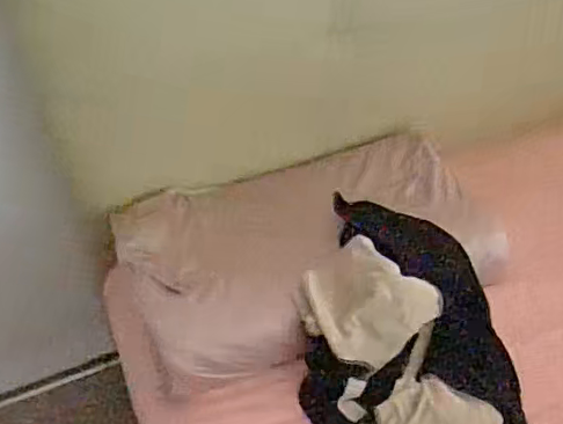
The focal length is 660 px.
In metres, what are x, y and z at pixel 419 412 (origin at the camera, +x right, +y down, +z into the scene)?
(0.187, 0.272, 0.870)

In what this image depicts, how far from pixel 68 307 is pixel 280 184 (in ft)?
1.53

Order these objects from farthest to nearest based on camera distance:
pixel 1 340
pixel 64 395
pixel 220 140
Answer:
pixel 220 140 → pixel 1 340 → pixel 64 395

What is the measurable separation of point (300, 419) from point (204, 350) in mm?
168

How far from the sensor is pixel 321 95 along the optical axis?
144.0 centimetres

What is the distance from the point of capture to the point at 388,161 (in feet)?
3.75

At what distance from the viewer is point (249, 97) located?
1373 millimetres

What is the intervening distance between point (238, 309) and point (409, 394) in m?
0.27

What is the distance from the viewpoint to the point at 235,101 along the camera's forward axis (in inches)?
53.55

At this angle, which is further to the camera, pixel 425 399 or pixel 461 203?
pixel 461 203

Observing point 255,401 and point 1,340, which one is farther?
point 1,340

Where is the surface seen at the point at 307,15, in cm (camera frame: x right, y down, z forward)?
(5.5, -40.6, 137.7)

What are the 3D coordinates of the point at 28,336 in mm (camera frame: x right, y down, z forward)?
(-453, 224, 1194)

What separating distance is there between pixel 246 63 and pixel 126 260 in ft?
1.84

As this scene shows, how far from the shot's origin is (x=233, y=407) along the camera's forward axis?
3.017ft

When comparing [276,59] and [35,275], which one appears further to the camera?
[276,59]

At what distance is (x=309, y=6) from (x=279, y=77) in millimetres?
156

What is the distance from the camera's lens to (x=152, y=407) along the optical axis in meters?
0.91

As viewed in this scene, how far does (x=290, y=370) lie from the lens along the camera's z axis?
93.3 centimetres

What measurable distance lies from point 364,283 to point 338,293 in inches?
1.58

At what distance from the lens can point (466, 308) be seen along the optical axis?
0.98 metres

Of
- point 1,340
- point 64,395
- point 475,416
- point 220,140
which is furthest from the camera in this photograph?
point 220,140

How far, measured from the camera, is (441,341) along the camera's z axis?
3.171ft
